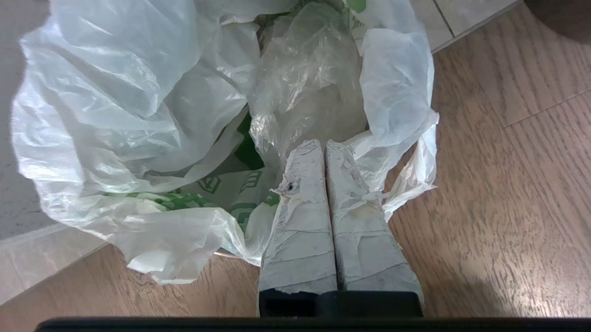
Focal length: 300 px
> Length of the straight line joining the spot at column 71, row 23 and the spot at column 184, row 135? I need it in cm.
about 8.3cm
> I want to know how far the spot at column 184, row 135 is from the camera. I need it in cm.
about 20.3cm
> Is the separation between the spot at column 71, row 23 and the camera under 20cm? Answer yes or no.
yes
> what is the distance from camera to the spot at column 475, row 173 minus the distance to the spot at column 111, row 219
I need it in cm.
about 21.5cm
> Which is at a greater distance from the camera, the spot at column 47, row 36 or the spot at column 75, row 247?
the spot at column 75, row 247
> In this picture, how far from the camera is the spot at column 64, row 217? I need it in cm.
about 17.2cm
